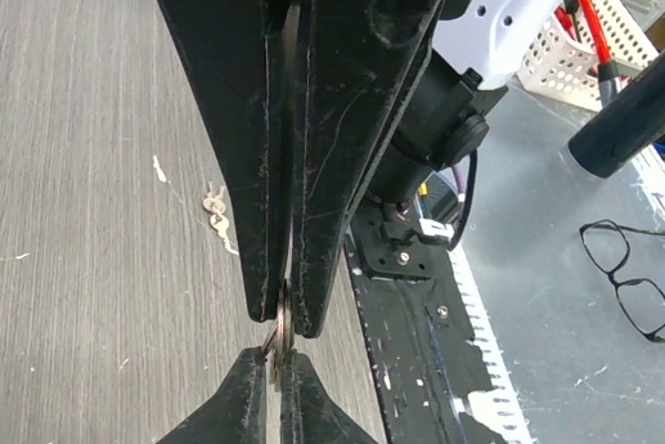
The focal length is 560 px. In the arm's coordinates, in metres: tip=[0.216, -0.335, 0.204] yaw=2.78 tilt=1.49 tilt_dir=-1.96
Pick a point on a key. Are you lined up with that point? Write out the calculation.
Key: at (282, 333)
Spot straight below the gripper: (268, 362)
Offset right in the image: about -0.002 m
Offset up in the image: about -0.002 m
Image right, in the arm's axes = (cos(yaw), sin(yaw)) = (cos(2.78), sin(2.78)) = (-0.935, 0.354)
Image up, in the arm's axes = (-sin(yaw), cos(yaw)) = (-0.354, -0.935)
Move = offset right * image right + offset up * image up = -0.002 * (-0.935, 0.354) + (-0.002) * (-0.354, -0.935) = (0.003, 0.001) m
Goal = tip + move = (0.216, -0.335) + (0.003, 0.001) = (0.219, -0.334) m
Distance to move = sqrt(0.003^2 + 0.001^2) = 0.003 m
Lined up (within 0.02 m)? 0.003 < 0.02, so yes
